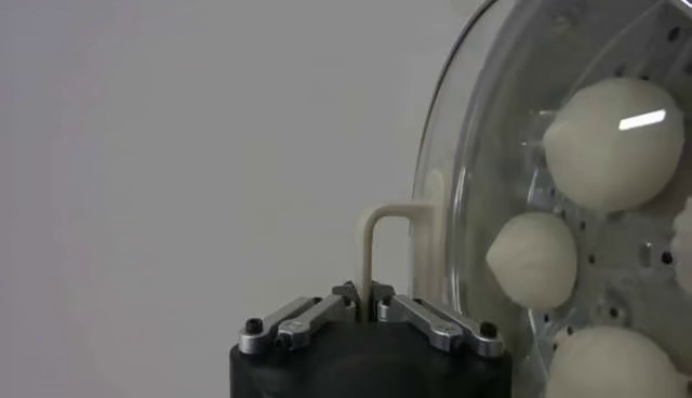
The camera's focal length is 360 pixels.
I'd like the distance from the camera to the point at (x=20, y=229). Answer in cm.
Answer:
48.7 centimetres
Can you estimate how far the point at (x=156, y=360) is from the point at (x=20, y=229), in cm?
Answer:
26.1 centimetres
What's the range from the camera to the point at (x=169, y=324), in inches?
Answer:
20.1 inches
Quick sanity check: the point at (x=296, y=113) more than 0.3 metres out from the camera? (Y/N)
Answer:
Y
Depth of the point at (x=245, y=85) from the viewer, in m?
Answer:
0.508 metres
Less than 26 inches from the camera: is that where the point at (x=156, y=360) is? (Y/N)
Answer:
Y
